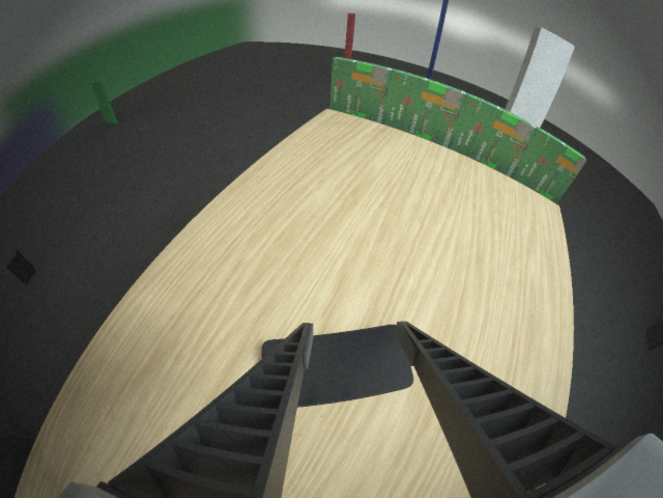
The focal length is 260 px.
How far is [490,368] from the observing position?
23.8cm

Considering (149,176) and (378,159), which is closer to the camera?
(378,159)

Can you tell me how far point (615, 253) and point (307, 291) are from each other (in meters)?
2.628

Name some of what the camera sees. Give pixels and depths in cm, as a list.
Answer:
- phone (352, 365): 23.4 cm

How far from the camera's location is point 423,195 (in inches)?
15.41

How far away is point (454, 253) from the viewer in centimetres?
32.8

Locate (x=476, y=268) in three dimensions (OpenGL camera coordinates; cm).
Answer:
(19.2, -2.6, -31.6)

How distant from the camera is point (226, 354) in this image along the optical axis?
0.785 ft

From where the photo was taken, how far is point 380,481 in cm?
17.3

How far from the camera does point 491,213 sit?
0.382 m

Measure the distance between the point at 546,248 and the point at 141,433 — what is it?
61.5cm

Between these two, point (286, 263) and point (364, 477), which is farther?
point (286, 263)

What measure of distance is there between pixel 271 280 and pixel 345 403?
15.4 centimetres

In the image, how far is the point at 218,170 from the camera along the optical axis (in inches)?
58.29

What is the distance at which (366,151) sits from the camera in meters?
0.452

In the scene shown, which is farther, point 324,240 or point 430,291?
point 324,240

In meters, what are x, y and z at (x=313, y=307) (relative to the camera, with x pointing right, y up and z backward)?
(-0.019, -0.062, -0.277)

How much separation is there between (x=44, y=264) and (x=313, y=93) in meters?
2.638
